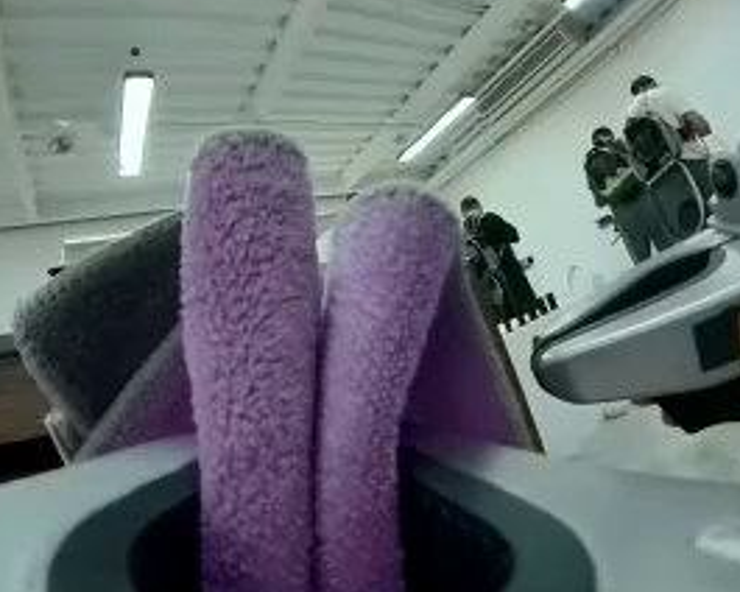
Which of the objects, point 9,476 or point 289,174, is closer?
point 289,174

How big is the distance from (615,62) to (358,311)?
5110 mm

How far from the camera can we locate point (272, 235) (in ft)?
0.23

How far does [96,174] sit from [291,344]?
4.19 m

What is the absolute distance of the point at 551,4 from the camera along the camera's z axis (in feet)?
10.73

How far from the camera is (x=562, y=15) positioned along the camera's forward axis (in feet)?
10.90

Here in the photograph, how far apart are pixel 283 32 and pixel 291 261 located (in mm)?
3124

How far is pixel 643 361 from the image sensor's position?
0.482 ft

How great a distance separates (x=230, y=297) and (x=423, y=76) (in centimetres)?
435.9

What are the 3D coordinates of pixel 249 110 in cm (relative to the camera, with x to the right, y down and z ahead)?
(-99.6, -156.9, 323.0)

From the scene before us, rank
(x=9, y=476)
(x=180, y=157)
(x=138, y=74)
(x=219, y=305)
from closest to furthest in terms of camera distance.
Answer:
(x=219, y=305) < (x=9, y=476) < (x=138, y=74) < (x=180, y=157)

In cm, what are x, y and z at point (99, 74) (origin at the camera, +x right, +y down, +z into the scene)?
(-180.7, -146.2, 220.0)

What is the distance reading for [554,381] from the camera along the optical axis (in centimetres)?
17.4

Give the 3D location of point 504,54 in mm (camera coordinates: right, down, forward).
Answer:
(1452, -2395, 3845)

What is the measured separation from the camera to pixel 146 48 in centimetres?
219.1

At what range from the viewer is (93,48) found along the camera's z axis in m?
1.98

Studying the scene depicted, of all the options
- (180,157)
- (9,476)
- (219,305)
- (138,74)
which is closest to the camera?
(219,305)

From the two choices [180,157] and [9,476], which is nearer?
[9,476]

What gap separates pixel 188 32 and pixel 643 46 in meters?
4.28

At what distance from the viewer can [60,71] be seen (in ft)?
6.61

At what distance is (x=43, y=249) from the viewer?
336.4 centimetres

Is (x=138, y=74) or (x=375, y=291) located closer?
(x=375, y=291)
